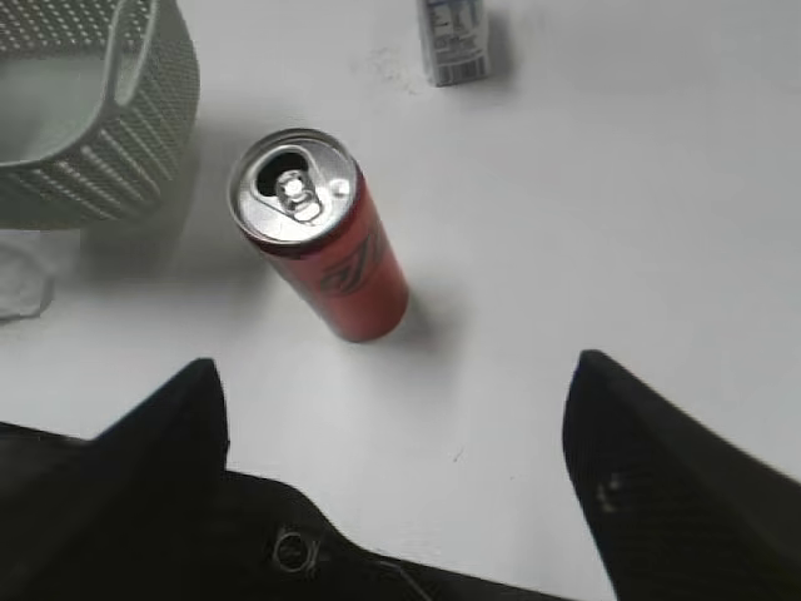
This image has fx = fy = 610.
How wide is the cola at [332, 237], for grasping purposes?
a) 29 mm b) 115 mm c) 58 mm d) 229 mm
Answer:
c) 58 mm
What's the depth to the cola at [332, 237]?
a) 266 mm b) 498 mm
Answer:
a) 266 mm
